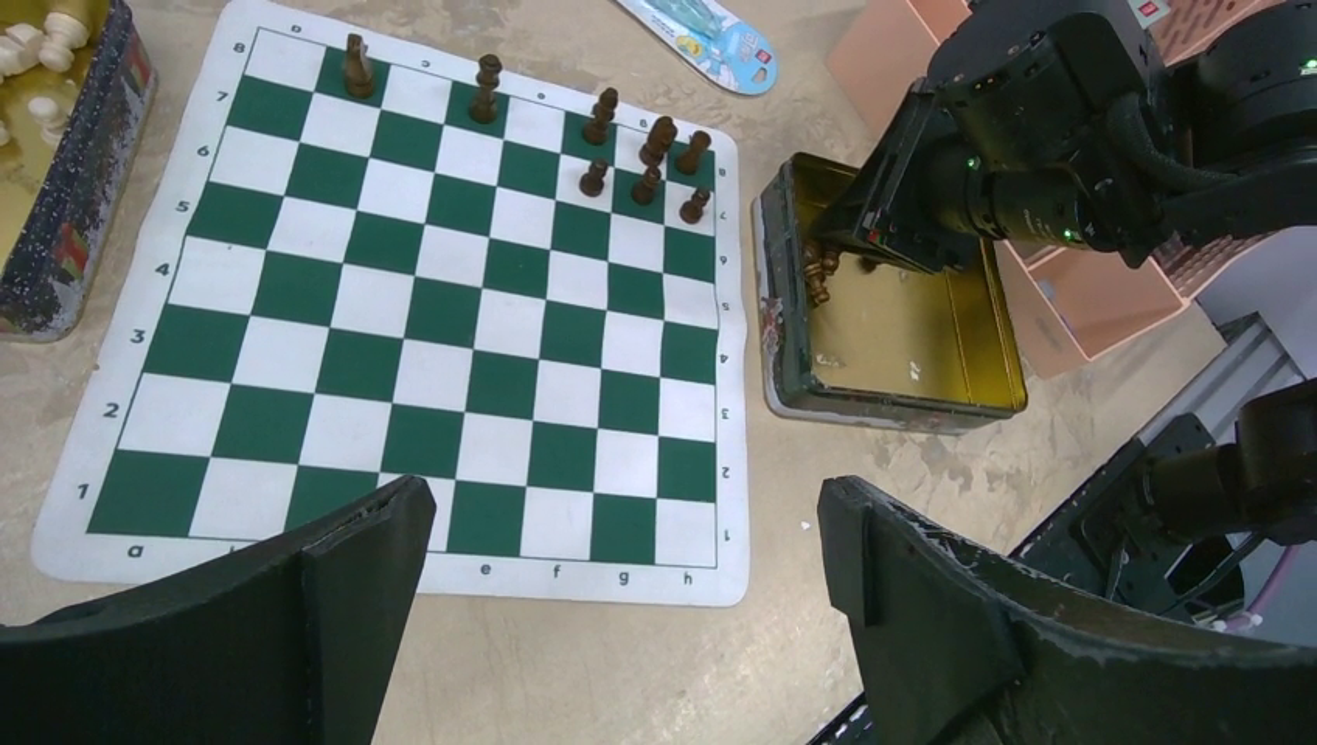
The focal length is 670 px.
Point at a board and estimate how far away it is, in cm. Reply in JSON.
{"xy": [468, 332], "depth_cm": 37.4}
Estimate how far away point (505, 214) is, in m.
0.408
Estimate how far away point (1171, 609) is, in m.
0.482
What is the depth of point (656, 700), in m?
0.345
